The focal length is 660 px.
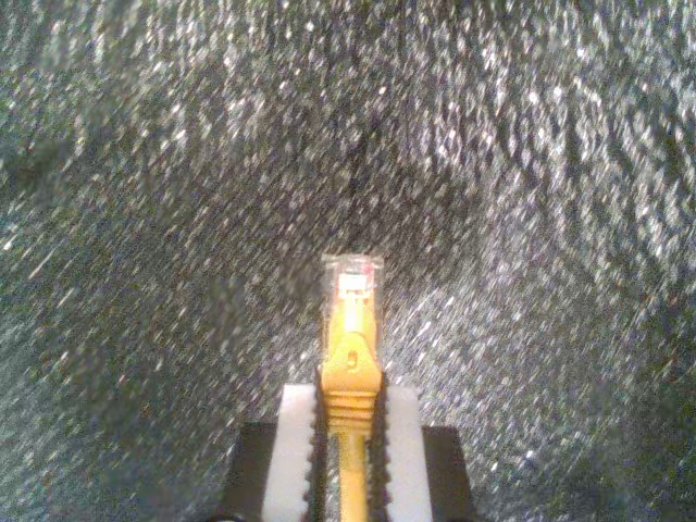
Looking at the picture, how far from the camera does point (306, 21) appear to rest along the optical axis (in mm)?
290

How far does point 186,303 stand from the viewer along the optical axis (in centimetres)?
31.4

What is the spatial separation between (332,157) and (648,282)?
15.8 centimetres

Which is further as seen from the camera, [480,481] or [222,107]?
[222,107]

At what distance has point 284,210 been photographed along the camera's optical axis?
12.03 inches

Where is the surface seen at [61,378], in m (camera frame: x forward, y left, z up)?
(0.321, 0.142, -0.058)

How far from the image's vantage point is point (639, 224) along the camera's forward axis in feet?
1.002

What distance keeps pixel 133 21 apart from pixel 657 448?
0.314 meters

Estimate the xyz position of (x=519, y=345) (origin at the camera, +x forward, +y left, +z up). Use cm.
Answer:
(31.6, -7.8, -4.1)

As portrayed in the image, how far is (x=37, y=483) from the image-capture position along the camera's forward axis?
0.330m

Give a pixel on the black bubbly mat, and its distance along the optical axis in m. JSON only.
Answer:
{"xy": [164, 218], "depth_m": 0.307}

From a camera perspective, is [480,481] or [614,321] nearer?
[480,481]

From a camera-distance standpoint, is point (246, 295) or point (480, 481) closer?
point (480, 481)

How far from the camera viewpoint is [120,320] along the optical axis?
1.036ft

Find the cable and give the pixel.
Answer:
(350, 360)

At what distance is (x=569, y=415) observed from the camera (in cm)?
32.1

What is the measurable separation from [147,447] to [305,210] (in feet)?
0.459

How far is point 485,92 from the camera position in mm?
295

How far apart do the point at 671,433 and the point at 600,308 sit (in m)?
0.072
